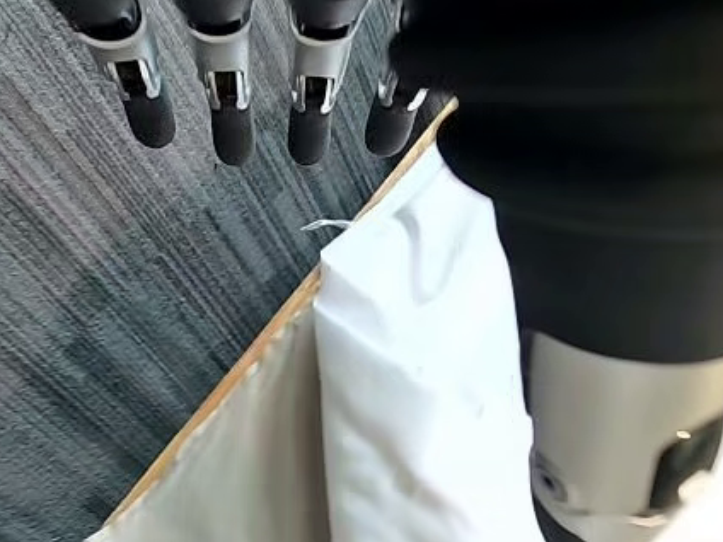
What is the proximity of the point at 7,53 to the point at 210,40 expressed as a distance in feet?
1.514

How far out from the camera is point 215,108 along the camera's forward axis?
16.6 centimetres

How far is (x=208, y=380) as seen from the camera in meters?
0.715

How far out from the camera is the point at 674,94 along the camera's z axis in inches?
2.00

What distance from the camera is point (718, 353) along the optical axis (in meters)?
0.066

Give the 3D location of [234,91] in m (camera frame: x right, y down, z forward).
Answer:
(-0.039, -0.056, 0.162)

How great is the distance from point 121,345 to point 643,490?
0.623 meters

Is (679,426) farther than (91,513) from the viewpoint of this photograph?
No

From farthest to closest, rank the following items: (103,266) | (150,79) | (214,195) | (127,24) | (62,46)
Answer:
1. (214,195)
2. (103,266)
3. (62,46)
4. (150,79)
5. (127,24)

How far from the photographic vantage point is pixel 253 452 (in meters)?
0.379

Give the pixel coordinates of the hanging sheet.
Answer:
(432, 411)

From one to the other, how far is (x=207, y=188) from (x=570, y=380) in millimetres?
633

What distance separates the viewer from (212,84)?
0.160 m

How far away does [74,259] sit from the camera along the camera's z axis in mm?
550

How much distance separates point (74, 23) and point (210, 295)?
0.599m

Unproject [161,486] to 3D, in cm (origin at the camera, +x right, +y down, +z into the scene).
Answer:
(-14.2, 15.3, 36.7)

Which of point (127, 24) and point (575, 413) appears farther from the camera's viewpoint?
point (127, 24)

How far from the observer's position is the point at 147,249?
2.005 feet
